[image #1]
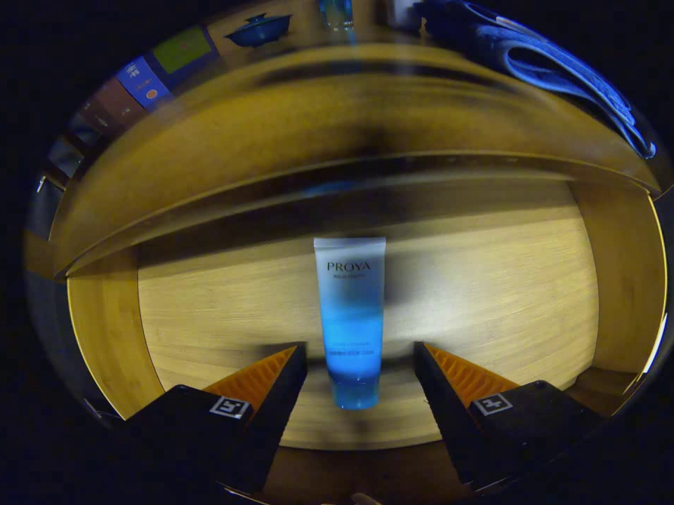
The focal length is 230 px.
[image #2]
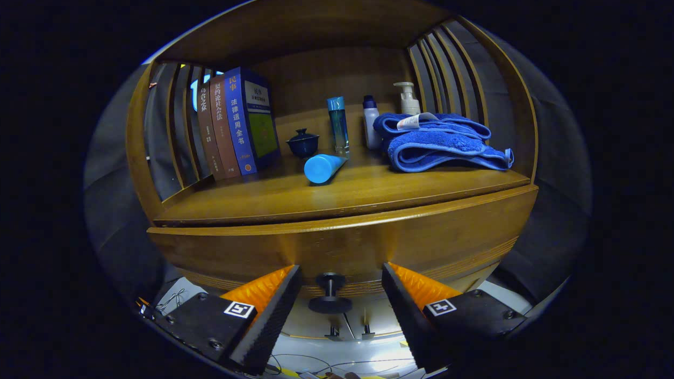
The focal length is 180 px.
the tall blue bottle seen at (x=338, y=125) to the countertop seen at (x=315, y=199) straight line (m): 0.27
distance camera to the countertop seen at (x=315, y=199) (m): 0.16
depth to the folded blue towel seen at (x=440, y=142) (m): 0.17
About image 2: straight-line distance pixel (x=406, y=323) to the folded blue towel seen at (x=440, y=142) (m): 0.20
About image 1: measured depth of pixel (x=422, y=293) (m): 0.14
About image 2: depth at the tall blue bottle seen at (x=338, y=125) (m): 0.36
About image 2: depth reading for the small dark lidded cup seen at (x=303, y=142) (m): 0.36
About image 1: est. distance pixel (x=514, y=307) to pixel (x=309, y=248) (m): 0.16
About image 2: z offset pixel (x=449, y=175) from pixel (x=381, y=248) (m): 0.04
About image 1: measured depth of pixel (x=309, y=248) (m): 0.16
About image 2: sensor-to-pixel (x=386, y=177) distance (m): 0.19
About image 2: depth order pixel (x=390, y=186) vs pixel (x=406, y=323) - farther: pixel (x=390, y=186)
